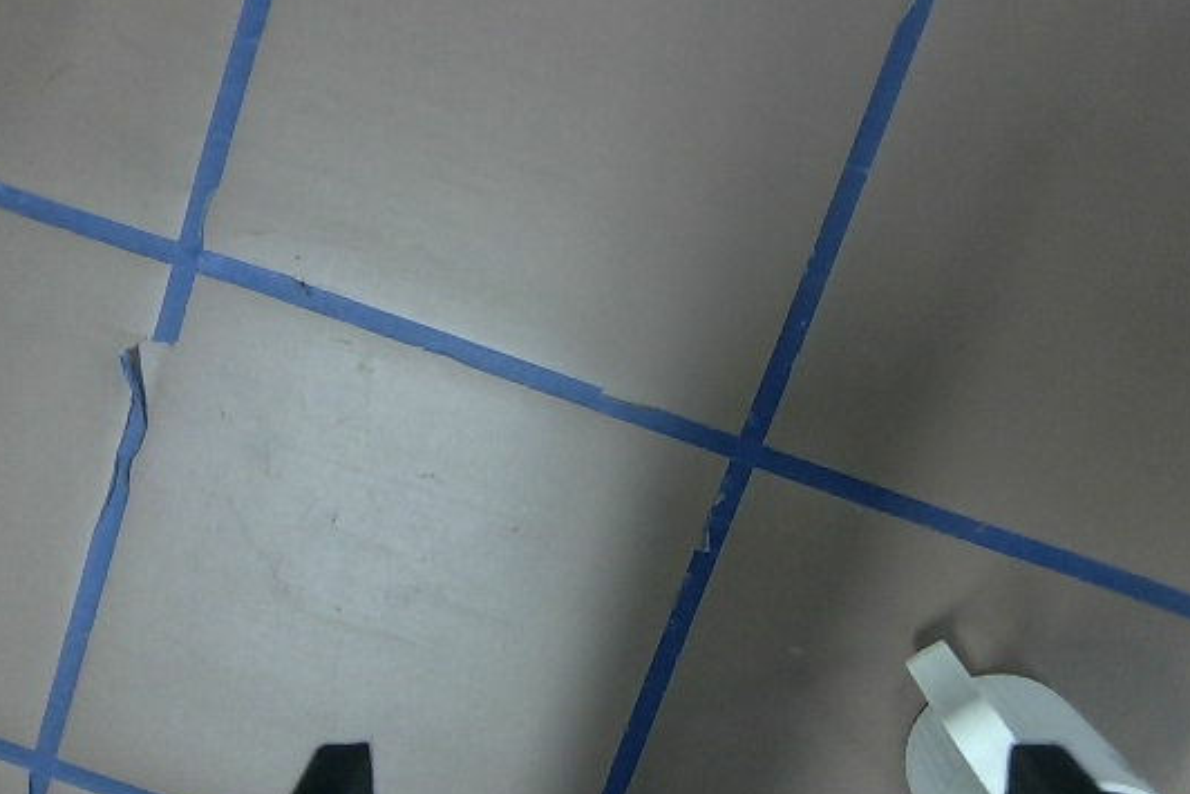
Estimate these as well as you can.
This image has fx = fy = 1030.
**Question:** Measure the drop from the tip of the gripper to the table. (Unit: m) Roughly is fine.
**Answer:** 0.27

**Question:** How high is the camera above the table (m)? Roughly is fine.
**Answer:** 0.42

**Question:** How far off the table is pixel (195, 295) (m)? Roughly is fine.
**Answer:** 0.00

